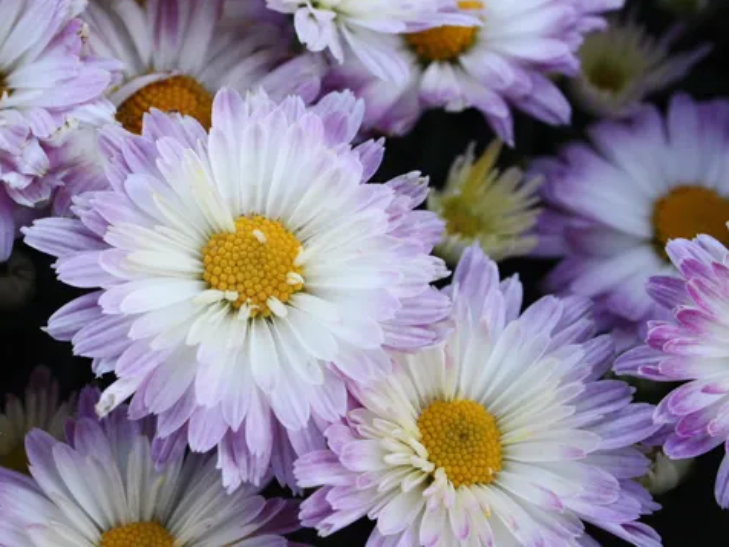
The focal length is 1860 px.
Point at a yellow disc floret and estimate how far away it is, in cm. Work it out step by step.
Location: (254, 264)
Endpoints: (207, 244), (302, 287)
Span in the image = √((302 − 207)² + (287 − 244)²) = 104 px
Real span ≈ 1.4 cm
Distance from the camera = focal length × real span / span in the image = 1860 × 1.4 / 104 = 25.0 cm
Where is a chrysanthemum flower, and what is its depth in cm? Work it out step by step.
Location: (245, 273)
Endpoints: (55, 337), (429, 212)
Span in the image = √((429 − 55)² + (337 − 212)²) = 394 px
Real span ≈ 5.4 cm
Distance from the camera = focal length × real span / span in the image = 1860 × 5.4 / 394 = 25.5 cm
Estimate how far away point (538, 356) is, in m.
0.27
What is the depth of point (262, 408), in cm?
25.1
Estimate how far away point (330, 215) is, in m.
0.26
